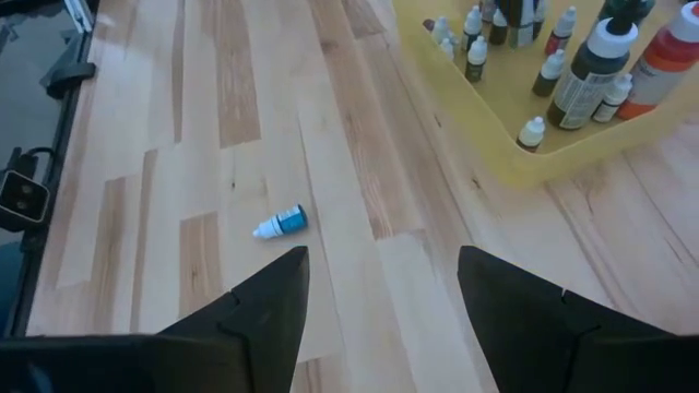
- If someone slid the small whitish food coloring bottle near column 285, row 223 over to the white cap near column 678, row 28, would it travel up or down in the frame?
= up
- Is the end effector's horizontal position to the left of the white cap near column 678, row 28? Yes or no?
= Yes.
- In the photo, does the white cap near column 678, row 28 lie right or left of the small whitish food coloring bottle?
= right
